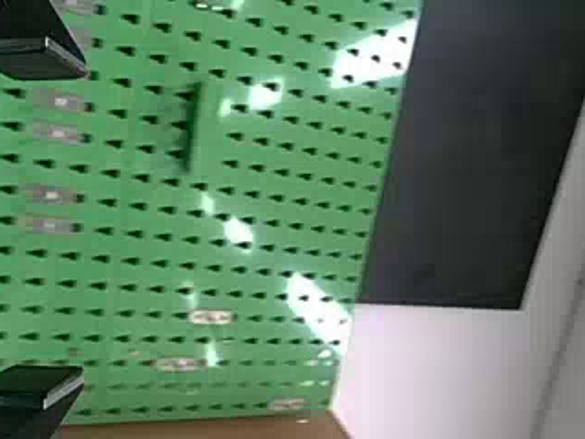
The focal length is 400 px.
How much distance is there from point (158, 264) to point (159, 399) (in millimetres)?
278

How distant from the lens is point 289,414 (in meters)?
0.871

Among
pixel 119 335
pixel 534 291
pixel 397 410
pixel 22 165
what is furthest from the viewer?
pixel 534 291

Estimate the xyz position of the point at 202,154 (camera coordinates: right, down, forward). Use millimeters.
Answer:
(-147, -105, 636)

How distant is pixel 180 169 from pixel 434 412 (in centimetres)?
99.9

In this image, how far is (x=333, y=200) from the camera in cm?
80.5

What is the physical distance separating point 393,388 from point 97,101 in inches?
38.96

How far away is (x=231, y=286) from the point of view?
0.765 metres

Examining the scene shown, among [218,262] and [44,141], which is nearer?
[44,141]

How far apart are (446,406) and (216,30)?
3.798 feet

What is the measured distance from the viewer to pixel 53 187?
623 mm

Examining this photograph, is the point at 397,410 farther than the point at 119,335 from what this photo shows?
Yes

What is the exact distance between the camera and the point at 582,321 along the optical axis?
124.3 cm

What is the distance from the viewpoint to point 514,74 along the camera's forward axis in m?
0.984

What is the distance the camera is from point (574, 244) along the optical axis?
48.04 inches

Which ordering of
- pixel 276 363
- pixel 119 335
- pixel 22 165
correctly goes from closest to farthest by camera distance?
pixel 22 165
pixel 119 335
pixel 276 363

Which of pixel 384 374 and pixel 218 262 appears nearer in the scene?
pixel 218 262

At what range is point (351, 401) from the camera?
3.404ft

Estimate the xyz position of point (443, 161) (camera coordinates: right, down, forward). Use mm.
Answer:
(363, -139, 970)

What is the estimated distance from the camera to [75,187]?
2.082 ft

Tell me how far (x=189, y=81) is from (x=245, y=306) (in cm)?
43.4

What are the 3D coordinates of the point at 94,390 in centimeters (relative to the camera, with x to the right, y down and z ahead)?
(-36.9, 31.8, 71.0)

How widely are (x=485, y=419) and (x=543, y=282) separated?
459 mm
